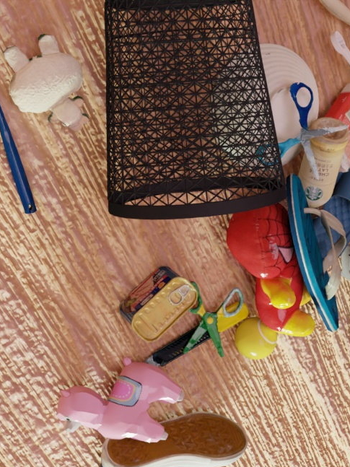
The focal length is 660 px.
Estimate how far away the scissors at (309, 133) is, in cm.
86.9
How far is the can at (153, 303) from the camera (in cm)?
91.6
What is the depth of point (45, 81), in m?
0.739
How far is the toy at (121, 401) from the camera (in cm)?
92.4
